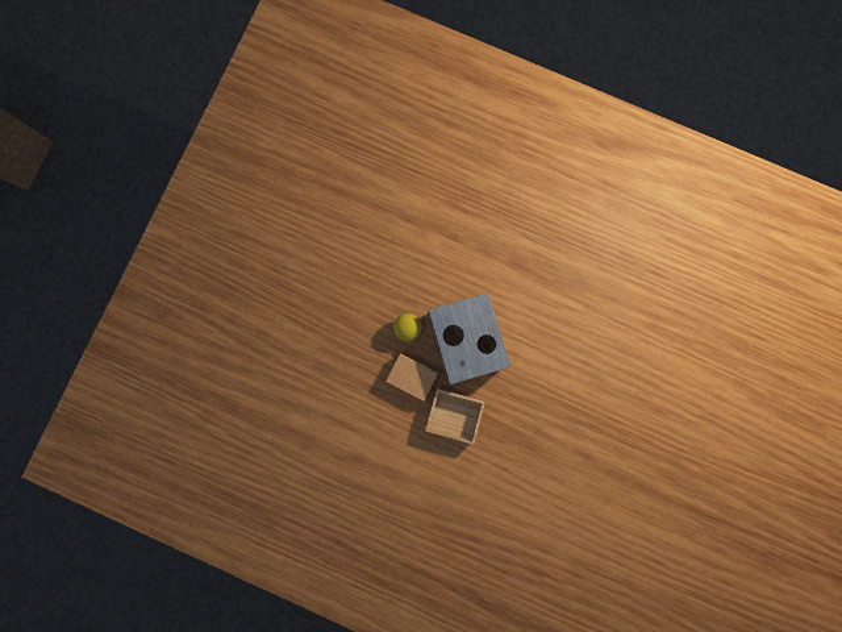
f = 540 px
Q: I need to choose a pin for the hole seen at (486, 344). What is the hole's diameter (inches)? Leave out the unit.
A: 1.0
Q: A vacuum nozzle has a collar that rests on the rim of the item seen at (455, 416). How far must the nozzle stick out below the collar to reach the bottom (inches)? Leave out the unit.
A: 0.9
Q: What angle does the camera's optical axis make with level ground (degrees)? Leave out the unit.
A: 84
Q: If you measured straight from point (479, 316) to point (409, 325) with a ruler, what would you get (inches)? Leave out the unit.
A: 3.8
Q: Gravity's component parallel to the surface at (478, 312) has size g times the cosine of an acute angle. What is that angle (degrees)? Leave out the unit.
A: 90
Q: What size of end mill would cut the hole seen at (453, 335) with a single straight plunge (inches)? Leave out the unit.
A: 1.1
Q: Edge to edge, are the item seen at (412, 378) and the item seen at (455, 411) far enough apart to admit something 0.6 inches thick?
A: No.
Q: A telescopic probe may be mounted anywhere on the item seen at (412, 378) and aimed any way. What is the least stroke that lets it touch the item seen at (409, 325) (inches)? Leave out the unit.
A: 0.7
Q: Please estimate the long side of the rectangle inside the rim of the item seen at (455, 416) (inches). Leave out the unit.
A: 2.5
